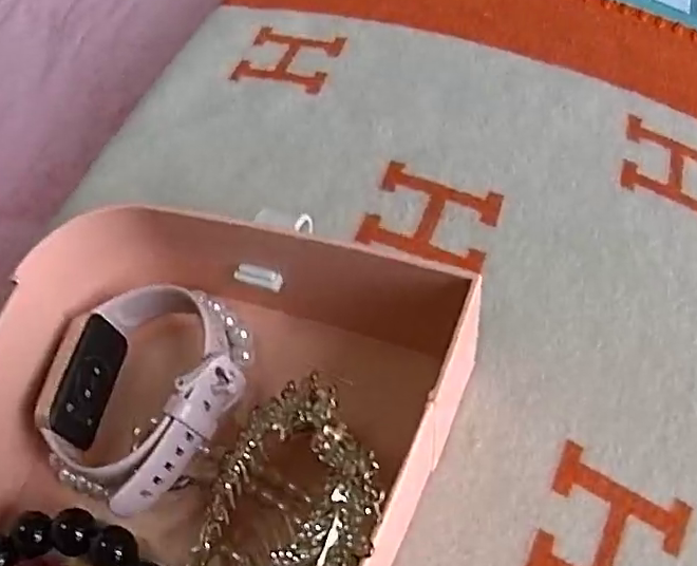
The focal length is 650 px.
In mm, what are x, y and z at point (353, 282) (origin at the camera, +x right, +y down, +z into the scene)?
(1, 0, 180)

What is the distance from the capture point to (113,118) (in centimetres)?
49.0

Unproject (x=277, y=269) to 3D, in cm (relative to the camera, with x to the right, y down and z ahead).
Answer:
(-2.0, -0.4, 18.9)

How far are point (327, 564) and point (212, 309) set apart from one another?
84 millimetres

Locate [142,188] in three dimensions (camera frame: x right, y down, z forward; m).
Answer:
(-0.082, -0.042, 0.259)

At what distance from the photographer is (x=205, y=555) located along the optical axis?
6.47 inches

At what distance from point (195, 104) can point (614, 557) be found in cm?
24.2

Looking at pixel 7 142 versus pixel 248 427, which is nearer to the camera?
pixel 248 427

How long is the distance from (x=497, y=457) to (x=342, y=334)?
0.061 m

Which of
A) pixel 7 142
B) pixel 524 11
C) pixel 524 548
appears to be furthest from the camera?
pixel 7 142

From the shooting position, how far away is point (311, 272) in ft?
0.602

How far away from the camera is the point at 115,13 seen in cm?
58.2

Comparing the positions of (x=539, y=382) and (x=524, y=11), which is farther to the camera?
(x=524, y=11)

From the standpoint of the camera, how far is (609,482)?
173mm

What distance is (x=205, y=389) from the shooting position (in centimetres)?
17.3

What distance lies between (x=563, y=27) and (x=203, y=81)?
0.173 m

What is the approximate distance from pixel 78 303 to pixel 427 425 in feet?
0.407

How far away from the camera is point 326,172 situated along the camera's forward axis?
0.815 ft

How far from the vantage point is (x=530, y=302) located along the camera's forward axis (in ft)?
0.681

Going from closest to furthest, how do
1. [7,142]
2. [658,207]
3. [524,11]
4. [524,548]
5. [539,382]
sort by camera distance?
1. [524,548]
2. [539,382]
3. [658,207]
4. [524,11]
5. [7,142]

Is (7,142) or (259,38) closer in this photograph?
(259,38)

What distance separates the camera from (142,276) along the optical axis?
0.207 m

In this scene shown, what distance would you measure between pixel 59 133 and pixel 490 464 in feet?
1.491
